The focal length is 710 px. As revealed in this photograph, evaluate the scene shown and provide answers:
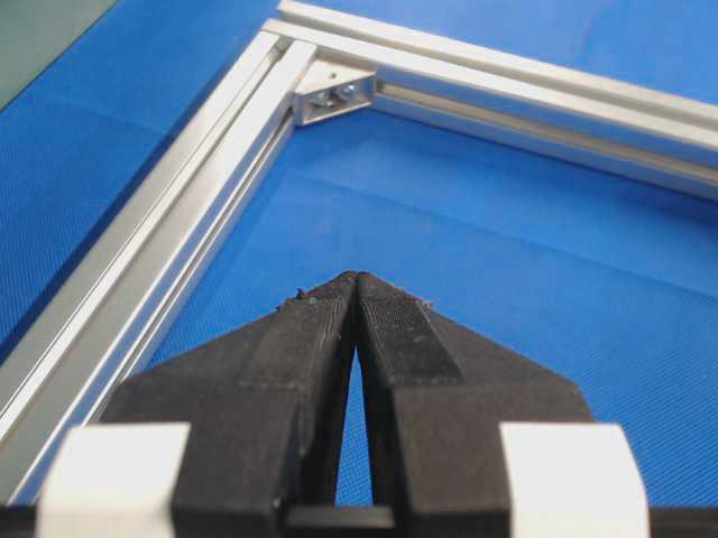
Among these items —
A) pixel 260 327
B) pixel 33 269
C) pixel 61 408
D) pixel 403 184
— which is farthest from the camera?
pixel 403 184

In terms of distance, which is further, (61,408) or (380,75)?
(380,75)

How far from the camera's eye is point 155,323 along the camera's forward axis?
0.847ft

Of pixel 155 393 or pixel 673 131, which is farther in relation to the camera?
pixel 673 131

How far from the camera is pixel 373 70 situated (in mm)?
334

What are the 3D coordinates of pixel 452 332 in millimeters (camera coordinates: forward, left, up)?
(100, -15, -10)

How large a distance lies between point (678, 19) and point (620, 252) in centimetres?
19.5

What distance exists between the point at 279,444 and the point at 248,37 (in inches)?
13.84

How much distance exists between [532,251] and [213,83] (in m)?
0.179

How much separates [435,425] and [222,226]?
23.0cm

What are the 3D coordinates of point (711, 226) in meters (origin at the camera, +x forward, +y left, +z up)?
(0.313, -0.161, 0.016)

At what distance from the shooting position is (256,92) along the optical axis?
1.060ft

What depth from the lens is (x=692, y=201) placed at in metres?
0.322

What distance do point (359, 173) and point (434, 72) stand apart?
2.25 inches

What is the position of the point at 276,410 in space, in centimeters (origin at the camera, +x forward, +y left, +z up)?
(7.1, 0.7, -1.5)

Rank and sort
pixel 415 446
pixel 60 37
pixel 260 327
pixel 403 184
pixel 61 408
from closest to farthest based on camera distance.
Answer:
pixel 415 446, pixel 260 327, pixel 61 408, pixel 403 184, pixel 60 37

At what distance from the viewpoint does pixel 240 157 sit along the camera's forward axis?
0.964ft

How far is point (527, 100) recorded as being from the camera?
315 mm

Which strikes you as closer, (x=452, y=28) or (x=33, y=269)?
(x=33, y=269)

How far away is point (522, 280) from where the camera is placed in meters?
0.289

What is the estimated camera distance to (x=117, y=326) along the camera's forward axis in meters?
0.242

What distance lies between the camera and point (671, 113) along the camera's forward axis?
0.317 m

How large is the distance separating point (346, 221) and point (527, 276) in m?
0.079
